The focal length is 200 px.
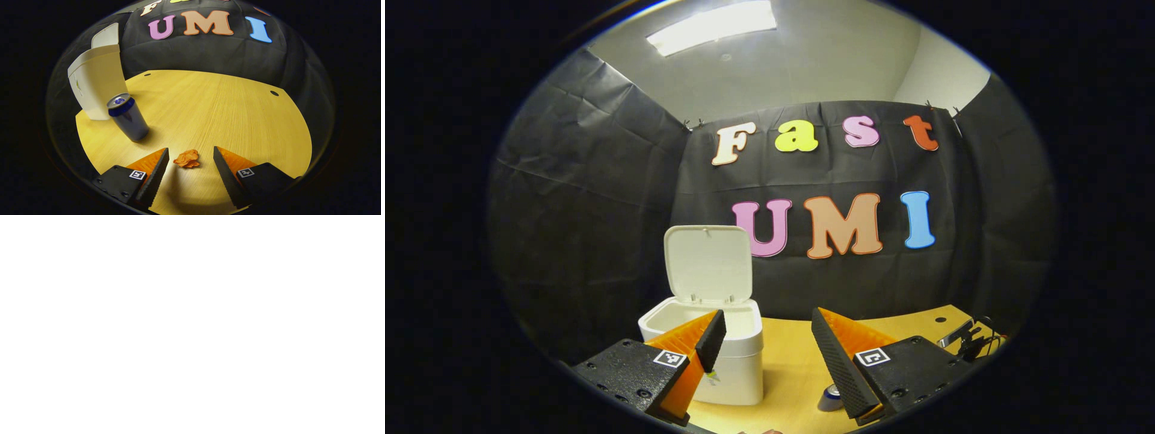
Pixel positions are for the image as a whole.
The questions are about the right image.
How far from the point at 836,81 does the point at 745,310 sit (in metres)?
2.419

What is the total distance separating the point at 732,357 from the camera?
21.9 centimetres

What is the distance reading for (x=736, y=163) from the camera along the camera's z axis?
100.2cm

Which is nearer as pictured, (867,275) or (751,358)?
(751,358)

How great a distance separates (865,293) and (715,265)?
70.6cm

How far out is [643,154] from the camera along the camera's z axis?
0.726m

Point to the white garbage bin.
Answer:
(724, 368)

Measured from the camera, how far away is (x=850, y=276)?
766mm

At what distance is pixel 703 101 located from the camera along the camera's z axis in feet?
5.754

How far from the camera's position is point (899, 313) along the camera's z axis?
64.5 cm

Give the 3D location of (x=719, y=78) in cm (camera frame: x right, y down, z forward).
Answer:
(-53.8, -169.9, 145.3)

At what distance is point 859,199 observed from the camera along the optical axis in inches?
30.41

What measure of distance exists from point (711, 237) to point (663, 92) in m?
2.302

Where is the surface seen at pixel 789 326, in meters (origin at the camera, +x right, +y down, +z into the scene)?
(0.082, 0.501, 0.663)

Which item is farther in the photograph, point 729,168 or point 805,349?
point 729,168

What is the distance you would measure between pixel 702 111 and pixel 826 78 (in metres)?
1.561

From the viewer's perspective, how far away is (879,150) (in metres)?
0.758

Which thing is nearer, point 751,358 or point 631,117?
point 751,358
